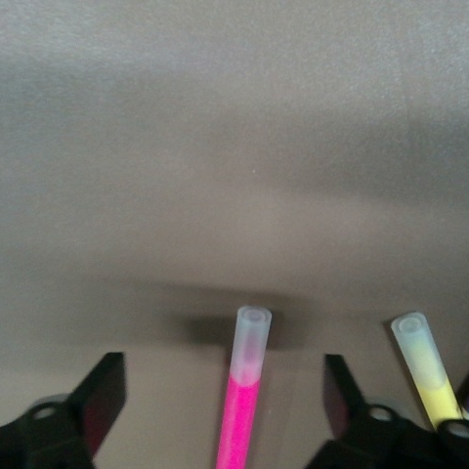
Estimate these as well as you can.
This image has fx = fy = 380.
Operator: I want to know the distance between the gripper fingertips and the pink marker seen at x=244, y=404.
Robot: Around 0.035 m.
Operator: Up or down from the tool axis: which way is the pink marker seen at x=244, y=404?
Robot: Down.
